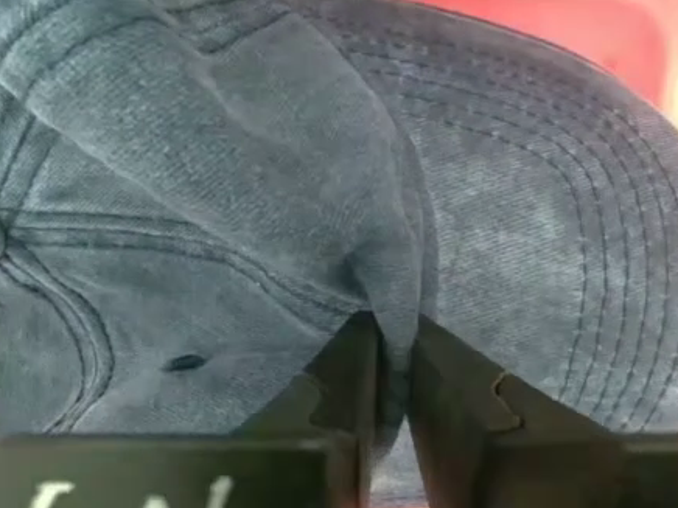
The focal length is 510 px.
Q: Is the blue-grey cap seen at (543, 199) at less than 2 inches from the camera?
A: nope
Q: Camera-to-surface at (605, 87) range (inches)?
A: Depth: 4.7 inches.
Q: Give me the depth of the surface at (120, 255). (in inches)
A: 4.8 inches from the camera.
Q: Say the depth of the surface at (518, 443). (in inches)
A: Its depth is about 2.1 inches.
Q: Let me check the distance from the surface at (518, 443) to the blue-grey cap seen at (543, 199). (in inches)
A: Best guess: 3.2 inches.
